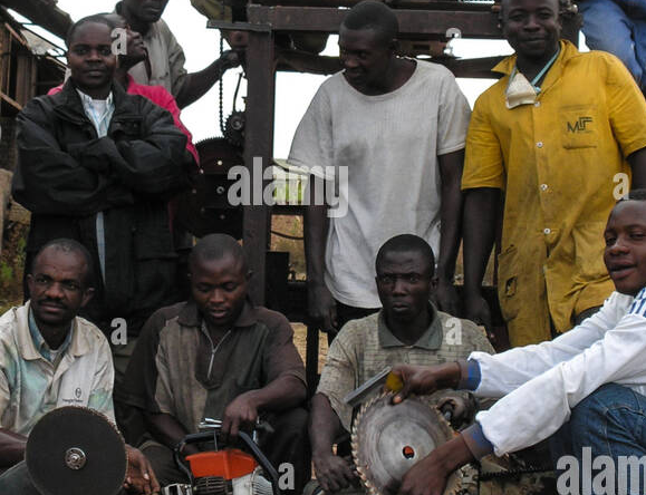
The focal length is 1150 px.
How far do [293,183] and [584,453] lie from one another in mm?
2804

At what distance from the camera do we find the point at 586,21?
492 cm

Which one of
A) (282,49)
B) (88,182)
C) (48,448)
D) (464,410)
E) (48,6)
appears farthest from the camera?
(48,6)

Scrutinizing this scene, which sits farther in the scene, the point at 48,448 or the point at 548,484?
the point at 548,484

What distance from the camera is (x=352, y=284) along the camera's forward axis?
16.1ft

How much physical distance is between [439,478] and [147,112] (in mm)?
2165

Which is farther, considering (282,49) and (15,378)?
(282,49)

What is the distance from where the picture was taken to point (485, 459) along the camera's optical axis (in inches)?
172

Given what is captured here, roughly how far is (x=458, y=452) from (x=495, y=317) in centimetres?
182

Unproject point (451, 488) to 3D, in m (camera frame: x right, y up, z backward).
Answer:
(0.45, -0.85, -4.05)

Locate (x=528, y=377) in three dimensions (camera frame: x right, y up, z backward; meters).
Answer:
(0.70, -0.45, -3.98)

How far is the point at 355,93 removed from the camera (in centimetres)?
493

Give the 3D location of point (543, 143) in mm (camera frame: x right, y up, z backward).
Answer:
(855, 405, -4475)

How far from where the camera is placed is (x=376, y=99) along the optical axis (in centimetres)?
490

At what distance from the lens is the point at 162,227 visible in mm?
5000

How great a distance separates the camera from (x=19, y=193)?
479cm

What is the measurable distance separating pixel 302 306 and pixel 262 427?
5.27 feet

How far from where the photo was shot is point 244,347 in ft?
15.1

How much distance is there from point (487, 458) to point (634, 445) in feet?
2.91

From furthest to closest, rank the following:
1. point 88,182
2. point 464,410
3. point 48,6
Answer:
point 48,6 > point 88,182 > point 464,410

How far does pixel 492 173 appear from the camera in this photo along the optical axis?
15.5ft

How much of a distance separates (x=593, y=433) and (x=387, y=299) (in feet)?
3.54

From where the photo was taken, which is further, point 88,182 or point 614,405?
point 88,182
